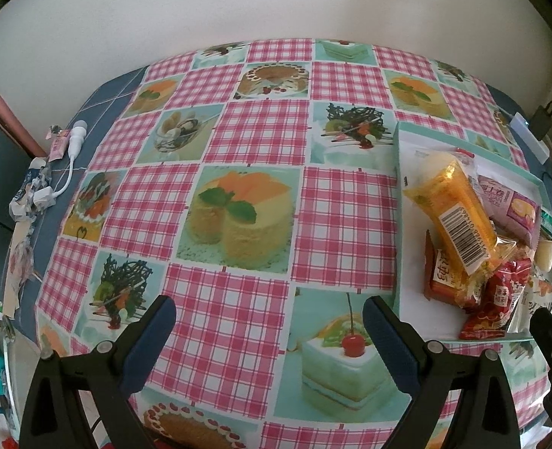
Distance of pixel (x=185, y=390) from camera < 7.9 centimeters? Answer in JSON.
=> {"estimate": false}
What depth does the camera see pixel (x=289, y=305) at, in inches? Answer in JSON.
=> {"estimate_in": 7.5}
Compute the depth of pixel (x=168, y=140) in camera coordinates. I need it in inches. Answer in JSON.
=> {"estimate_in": 11.8}
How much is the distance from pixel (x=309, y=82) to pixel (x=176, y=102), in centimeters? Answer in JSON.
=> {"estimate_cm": 22.8}
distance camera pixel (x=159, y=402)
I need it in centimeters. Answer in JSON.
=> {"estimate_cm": 14.9}
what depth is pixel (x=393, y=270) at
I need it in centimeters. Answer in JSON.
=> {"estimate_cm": 19.2}
